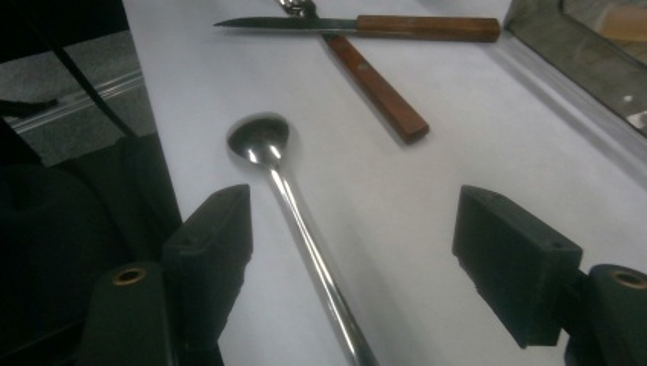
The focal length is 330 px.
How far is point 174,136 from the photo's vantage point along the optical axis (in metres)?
0.211

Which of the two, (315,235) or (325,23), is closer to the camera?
(315,235)

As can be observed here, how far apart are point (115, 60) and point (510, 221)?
150.6 cm

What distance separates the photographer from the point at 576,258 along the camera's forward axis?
65 mm

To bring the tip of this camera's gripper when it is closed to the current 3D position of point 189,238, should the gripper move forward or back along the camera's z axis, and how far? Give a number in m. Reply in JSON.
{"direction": "back", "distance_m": 0.041}

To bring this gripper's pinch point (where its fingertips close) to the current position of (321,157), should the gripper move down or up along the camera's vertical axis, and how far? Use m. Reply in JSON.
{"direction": "up", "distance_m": 0.024}

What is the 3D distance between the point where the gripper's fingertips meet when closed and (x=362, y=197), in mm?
67

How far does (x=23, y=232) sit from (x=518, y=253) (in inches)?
10.66

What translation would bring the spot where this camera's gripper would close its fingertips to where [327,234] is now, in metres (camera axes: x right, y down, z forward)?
(-0.007, 0.017, 0.058)

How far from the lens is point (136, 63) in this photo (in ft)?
4.011

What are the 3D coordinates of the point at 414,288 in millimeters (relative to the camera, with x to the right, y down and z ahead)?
(43, 48, 153)

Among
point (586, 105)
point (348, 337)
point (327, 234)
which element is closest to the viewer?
point (348, 337)

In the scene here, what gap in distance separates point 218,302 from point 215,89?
7.36 inches

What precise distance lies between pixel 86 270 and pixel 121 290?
18.4 centimetres

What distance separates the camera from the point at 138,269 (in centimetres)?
6.7

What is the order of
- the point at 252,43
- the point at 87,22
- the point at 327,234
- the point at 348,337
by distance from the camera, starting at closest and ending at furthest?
the point at 348,337, the point at 327,234, the point at 252,43, the point at 87,22

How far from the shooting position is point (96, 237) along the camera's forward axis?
0.221 m

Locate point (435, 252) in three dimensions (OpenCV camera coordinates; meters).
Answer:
(0.055, 0.033, 0.161)

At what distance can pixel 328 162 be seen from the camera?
191mm

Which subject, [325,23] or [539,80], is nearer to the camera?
[539,80]

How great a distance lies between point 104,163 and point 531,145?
31.0 centimetres

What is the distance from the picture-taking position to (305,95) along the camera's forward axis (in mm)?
218

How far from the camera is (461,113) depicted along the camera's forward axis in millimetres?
201

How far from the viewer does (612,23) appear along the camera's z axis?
0.691 feet

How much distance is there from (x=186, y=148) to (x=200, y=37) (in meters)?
0.107

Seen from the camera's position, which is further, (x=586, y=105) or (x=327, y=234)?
(x=586, y=105)

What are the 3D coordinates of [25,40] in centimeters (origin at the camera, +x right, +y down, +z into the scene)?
(-104.2, -50.6, 115.6)
